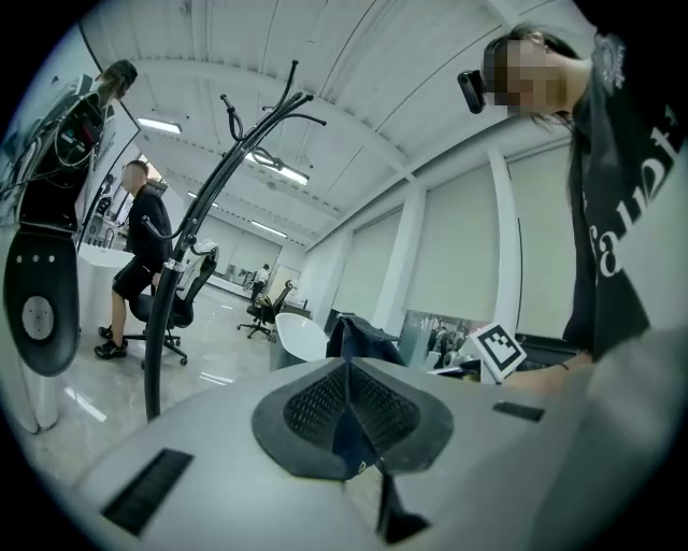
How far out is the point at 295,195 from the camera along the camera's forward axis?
10.554ft

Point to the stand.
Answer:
(167, 300)

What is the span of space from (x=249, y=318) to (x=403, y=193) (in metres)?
4.159

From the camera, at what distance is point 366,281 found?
2581 millimetres

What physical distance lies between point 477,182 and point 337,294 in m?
2.902

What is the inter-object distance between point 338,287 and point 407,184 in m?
2.318

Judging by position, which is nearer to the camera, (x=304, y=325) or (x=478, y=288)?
(x=478, y=288)

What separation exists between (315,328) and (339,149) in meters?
2.638

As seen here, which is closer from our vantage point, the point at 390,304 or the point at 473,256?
the point at 473,256

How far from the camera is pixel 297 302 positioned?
11.316ft

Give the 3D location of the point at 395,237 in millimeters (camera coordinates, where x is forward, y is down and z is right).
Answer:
(2353, -603, 729)

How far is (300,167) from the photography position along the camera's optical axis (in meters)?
2.565

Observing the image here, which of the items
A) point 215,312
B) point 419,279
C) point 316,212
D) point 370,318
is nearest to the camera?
point 419,279

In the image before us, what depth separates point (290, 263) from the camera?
4.744 m

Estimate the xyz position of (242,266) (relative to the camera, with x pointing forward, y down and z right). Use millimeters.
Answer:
(4378, -328, -3116)

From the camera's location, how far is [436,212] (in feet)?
5.289

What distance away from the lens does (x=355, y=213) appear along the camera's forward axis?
3.408 m

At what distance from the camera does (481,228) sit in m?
1.096
